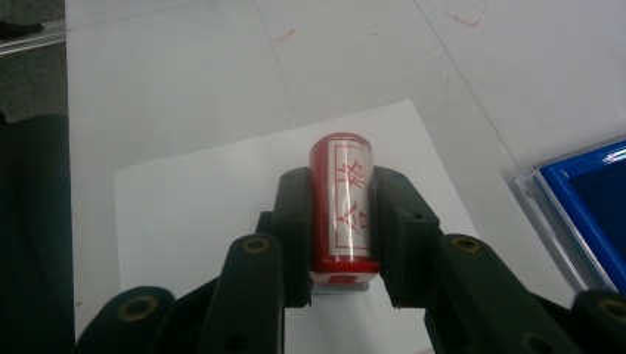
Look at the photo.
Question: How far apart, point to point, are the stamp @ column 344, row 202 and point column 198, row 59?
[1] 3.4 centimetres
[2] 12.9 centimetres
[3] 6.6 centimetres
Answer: 2

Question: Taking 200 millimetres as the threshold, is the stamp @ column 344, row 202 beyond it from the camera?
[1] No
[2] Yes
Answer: 1

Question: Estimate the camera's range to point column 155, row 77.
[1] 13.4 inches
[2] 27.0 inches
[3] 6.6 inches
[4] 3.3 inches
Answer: 3

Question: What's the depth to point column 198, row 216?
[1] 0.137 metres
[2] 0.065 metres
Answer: 1

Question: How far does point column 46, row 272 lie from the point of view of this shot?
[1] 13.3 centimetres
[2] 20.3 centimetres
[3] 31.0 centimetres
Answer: 2

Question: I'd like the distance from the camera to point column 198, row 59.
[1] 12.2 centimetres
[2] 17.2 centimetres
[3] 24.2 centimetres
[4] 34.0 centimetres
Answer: 2

